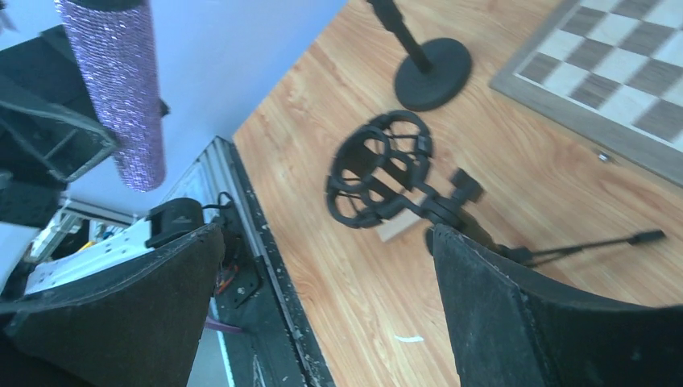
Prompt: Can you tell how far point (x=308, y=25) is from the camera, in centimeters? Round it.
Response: 70

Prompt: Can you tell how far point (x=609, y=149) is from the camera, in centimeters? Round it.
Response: 30

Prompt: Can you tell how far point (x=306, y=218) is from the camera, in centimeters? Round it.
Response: 53

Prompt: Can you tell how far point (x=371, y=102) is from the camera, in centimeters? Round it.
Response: 54

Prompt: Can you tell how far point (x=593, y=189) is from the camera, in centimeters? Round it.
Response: 32

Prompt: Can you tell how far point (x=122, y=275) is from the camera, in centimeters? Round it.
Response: 9

